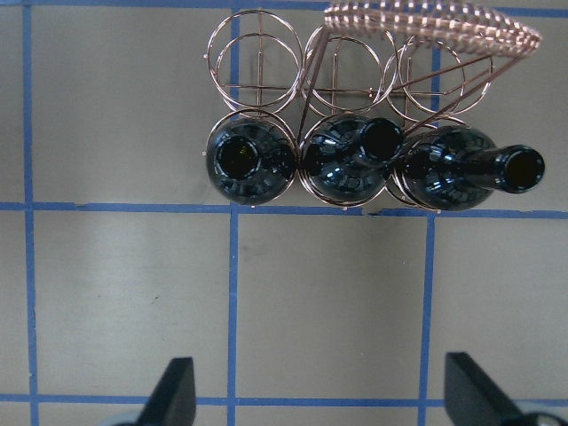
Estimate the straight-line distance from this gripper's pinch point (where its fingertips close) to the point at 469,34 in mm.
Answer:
148

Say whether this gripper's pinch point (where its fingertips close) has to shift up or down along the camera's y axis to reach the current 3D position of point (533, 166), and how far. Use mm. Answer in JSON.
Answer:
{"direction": "up", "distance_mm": 86}

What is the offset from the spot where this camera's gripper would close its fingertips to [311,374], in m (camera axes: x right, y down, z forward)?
(0.017, 0.144, 0.349)

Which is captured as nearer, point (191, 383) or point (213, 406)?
point (191, 383)

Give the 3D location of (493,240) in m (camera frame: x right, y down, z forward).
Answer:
(0.248, 0.036, 0.500)

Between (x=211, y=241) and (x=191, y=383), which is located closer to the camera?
(x=191, y=383)

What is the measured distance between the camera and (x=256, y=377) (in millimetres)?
508

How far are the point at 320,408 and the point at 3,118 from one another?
520mm

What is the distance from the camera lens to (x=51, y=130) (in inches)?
19.02

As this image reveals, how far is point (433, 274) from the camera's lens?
50.2cm

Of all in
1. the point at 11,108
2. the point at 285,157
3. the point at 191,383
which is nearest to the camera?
the point at 191,383

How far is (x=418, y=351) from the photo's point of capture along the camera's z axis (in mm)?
509

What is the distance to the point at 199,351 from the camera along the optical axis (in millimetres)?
505

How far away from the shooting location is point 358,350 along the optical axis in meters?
0.51

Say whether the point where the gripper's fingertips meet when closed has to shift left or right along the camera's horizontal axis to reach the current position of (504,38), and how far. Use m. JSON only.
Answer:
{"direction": "right", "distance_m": 0.080}

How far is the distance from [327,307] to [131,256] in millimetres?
245

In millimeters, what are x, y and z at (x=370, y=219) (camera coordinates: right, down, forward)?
(98, 11, 496)

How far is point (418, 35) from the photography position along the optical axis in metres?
0.17

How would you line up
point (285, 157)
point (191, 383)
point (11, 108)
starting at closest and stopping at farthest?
point (191, 383) → point (285, 157) → point (11, 108)

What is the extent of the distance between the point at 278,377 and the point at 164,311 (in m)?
0.16

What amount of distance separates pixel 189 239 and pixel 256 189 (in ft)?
0.68

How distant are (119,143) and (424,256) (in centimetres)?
39.0

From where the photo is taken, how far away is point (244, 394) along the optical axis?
0.51m

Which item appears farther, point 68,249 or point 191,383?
point 68,249

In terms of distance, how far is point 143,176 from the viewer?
0.49 m

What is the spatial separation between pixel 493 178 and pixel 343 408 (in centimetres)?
37.8

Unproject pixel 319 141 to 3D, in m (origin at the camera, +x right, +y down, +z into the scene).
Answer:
(0.025, -0.055, 0.330)
